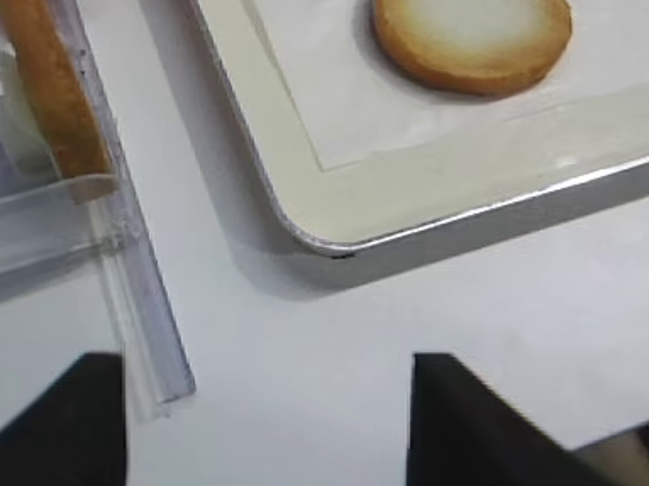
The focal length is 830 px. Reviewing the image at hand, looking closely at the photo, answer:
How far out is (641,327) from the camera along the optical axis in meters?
0.367

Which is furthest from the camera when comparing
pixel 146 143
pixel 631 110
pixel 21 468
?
pixel 631 110

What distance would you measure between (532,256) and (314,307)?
0.332 ft

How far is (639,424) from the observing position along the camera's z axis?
1.141 feet

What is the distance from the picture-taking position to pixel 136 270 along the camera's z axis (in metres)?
0.357

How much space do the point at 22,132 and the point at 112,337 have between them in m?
0.091

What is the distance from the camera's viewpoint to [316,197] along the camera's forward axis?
1.241ft

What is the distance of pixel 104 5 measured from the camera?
42.0cm

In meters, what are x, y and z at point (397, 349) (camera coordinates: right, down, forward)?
(0.030, 0.045, 0.353)

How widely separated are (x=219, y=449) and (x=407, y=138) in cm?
17.0

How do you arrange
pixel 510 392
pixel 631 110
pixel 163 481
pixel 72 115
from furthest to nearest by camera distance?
pixel 631 110 > pixel 510 392 > pixel 163 481 > pixel 72 115

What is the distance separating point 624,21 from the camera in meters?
0.441

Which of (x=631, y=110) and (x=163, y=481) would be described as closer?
(x=163, y=481)

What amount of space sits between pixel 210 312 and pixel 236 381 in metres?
0.032

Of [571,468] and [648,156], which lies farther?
[648,156]

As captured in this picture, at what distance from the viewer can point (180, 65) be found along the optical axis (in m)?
0.407

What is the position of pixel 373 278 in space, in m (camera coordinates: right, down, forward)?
(0.021, 0.016, 0.367)

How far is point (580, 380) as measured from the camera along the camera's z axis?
1.162ft

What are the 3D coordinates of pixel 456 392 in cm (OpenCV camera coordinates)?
(1.6, 1.8, 10.4)

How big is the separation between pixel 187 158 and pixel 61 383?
288 millimetres

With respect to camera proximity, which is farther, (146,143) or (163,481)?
(146,143)

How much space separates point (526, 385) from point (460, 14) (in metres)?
0.182

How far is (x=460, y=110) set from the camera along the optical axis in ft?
1.338
